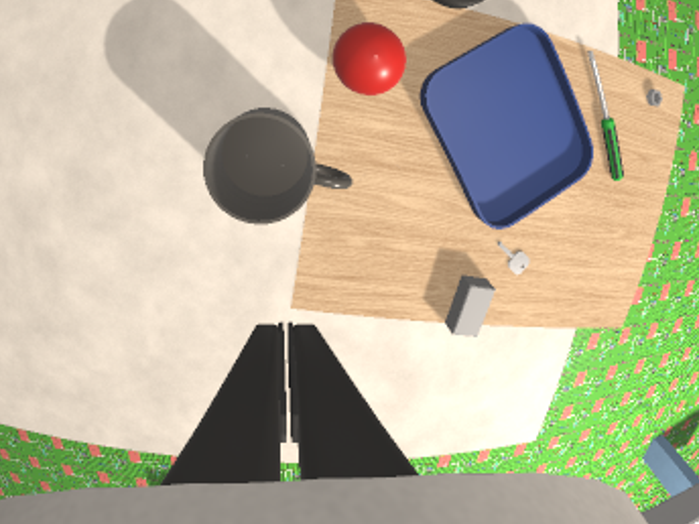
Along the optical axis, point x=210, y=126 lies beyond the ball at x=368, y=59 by 2.6 in.
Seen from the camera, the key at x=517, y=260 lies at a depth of 19.8 in.
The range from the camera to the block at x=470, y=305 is 19.0 in.
